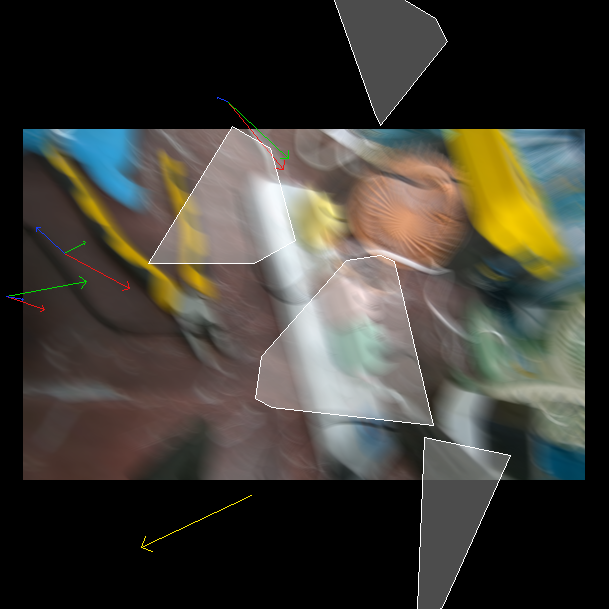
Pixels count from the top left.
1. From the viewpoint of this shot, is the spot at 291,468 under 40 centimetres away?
yes
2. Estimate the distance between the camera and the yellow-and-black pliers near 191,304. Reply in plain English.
The yellow-and-black pliers near 191,304 sit about 17.9 centimetres away.
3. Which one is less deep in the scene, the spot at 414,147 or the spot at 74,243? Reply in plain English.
The spot at 74,243 sits closer.
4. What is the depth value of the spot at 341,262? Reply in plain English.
I'd say 23.4 centimetres.
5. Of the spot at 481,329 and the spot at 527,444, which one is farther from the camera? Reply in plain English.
The spot at 481,329 is the more distant one.
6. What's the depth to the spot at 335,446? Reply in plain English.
20.4 centimetres or so.
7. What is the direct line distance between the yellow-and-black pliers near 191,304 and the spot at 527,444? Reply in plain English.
Approximately 23.9 centimetres.
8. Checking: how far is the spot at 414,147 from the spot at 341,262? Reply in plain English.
About 39.9 centimetres, straight-line.
